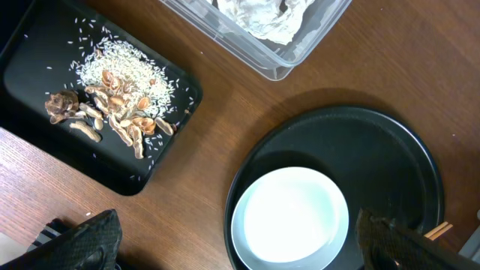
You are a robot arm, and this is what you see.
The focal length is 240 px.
| measured depth of the black tray at (35, 51) | 32.8cm |
| horizontal and vertical TCP correction for the black tray at (35, 51) | 27.9cm to the left, then 3.1cm up |
